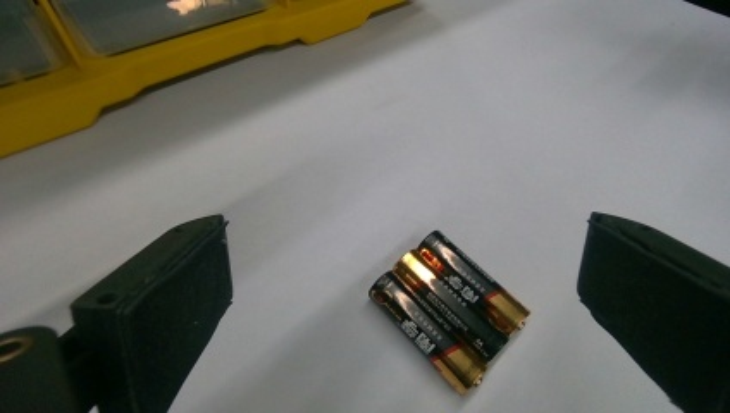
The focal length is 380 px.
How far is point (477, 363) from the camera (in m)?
0.131
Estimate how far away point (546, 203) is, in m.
0.192
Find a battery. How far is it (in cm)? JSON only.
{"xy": [460, 367], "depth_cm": 13.0}
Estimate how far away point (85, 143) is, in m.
0.187
